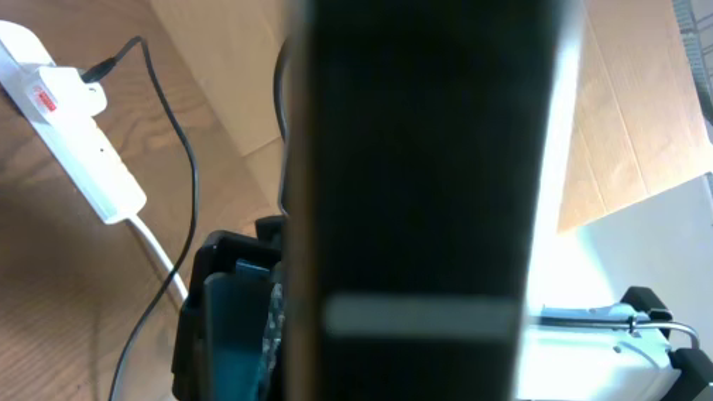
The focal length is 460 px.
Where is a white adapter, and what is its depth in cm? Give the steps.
Location: (58, 100)
Opposite edges: (39, 133), (100, 88)
Apparent size = √((100 − 39)² + (133 − 88)²) = 76 px
Real size ≈ 7.3 cm
Depth = focal length × real size ÷ apparent size = 460 × 7.3 ÷ 76 = 44.2 cm
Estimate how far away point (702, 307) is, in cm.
316.3
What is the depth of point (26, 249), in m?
0.38
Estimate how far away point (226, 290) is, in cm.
12.7
